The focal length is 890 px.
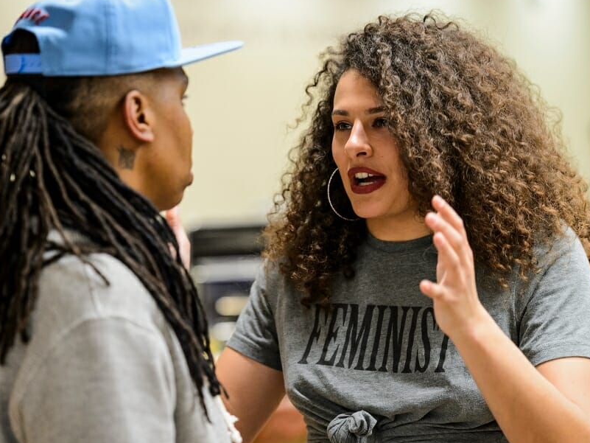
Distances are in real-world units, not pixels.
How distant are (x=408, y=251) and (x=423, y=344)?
0.61ft

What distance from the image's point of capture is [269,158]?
414 centimetres

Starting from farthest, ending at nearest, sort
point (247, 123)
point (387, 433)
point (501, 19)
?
point (501, 19) → point (247, 123) → point (387, 433)

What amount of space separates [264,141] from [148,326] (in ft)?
10.5

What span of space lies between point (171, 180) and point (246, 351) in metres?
0.65

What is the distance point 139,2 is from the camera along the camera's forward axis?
1080mm

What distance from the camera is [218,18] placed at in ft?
12.7

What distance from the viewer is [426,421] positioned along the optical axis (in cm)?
148

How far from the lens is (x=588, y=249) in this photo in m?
1.68

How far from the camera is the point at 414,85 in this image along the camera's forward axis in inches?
62.4

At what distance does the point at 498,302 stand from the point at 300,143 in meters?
0.60

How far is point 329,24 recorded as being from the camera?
435 centimetres

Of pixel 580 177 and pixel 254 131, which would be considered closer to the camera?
pixel 580 177

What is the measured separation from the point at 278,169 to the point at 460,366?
9.05ft

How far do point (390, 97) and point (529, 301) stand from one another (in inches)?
16.8

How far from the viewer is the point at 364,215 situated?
63.4 inches

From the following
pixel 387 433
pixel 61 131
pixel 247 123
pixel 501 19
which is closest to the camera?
pixel 61 131

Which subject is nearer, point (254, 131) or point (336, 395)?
point (336, 395)

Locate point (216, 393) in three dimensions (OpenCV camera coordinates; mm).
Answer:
(-97, 213, 1101)

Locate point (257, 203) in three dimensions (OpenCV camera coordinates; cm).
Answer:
(-17, -9, 413)

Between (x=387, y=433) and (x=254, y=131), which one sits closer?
(x=387, y=433)

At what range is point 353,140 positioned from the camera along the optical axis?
62.8 inches

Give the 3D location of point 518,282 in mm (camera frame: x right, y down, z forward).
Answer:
(378, 104, 1499)
